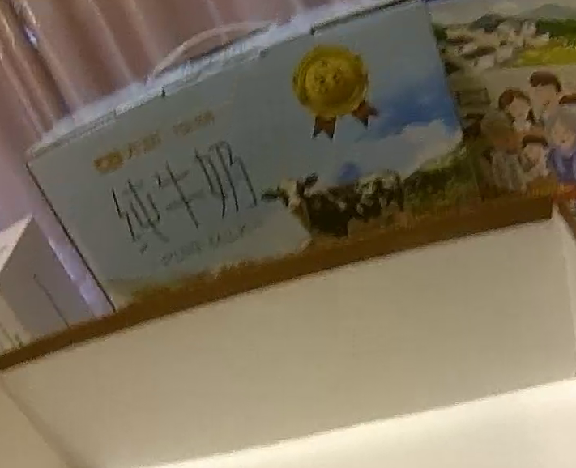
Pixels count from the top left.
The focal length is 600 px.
The distance from the camera to pixel column 366, row 394 is 32 centimetres.
Checking pixel column 402, row 169 against pixel column 93, row 359, the one with less depth is pixel column 93, row 359.
Out of pixel column 445, row 423 and pixel column 125, row 144, closest to the camera is pixel column 445, row 423.
Along the camera's viewing axis, pixel column 491, row 69 is 41 centimetres out.
The camera sees pixel column 311, row 158 at a depth of 39 centimetres.
The 3D distance between pixel column 491, row 69 and pixel column 125, row 144 comes to 25 centimetres.
